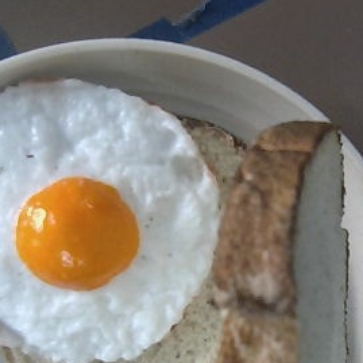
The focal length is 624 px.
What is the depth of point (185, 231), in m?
0.202
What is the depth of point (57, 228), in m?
0.186
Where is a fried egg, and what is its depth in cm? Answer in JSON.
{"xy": [74, 232], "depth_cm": 18.6}
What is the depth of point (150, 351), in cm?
21.8
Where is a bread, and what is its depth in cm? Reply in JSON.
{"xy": [276, 298], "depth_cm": 12.2}
